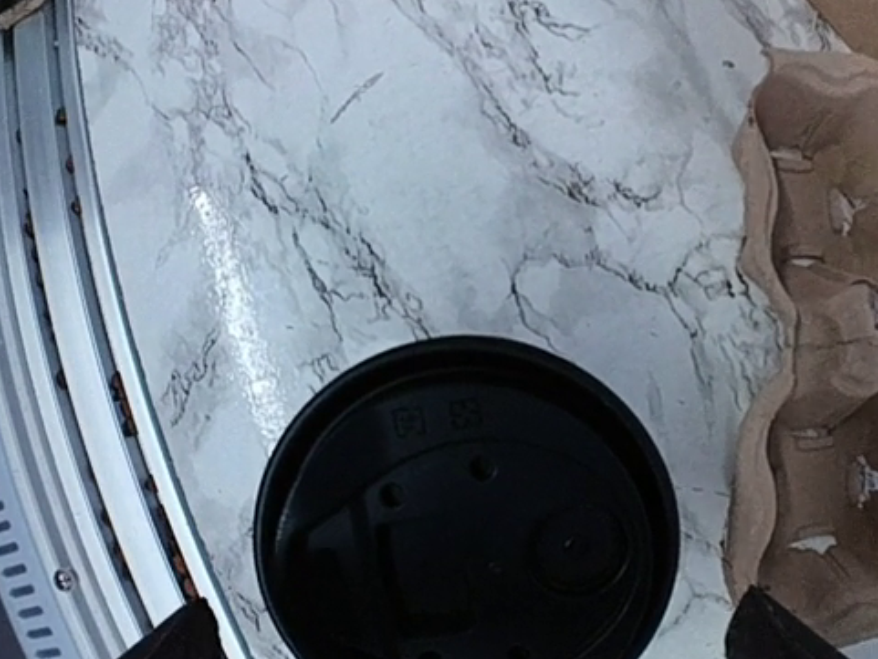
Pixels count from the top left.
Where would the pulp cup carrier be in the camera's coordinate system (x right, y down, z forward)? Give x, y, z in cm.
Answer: 13.0, 1.5, 18.8
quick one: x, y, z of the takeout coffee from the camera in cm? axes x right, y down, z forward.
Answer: 0.0, 3.9, 11.1
